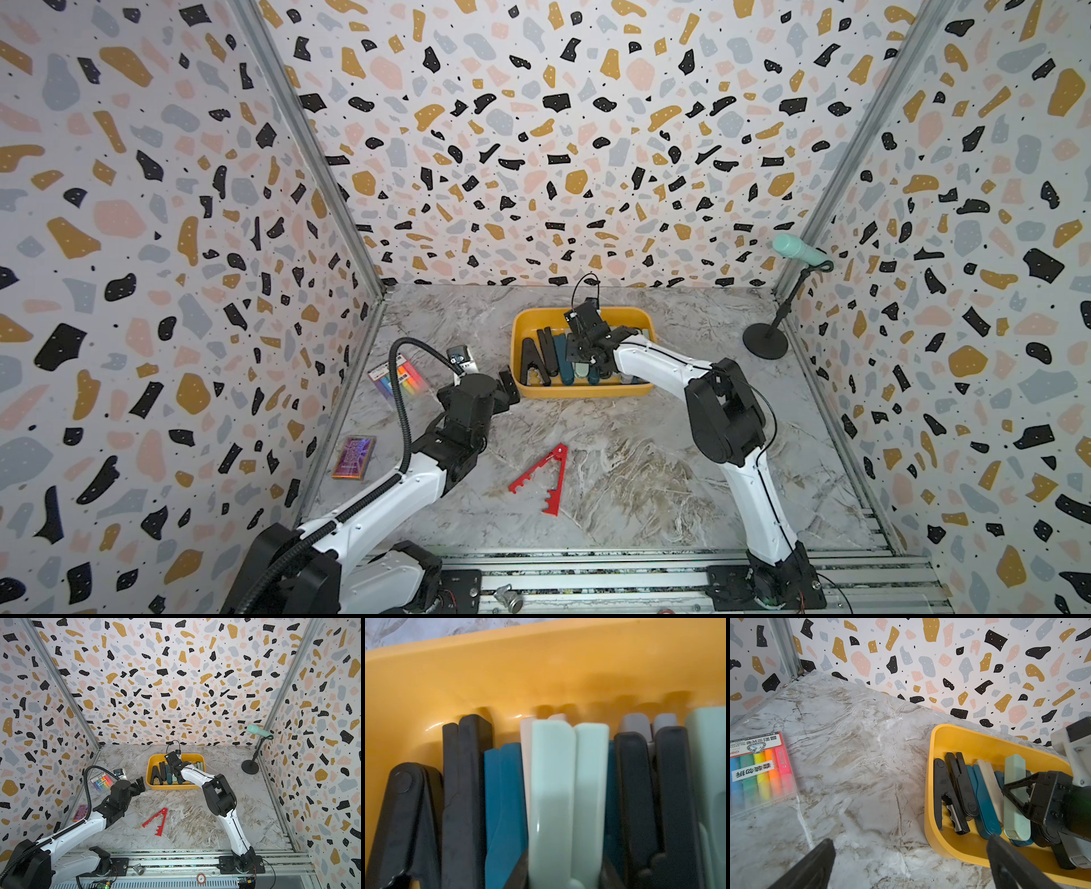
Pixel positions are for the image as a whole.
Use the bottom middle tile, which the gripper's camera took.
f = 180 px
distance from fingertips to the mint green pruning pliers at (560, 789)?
My estimate: 4.6 cm.
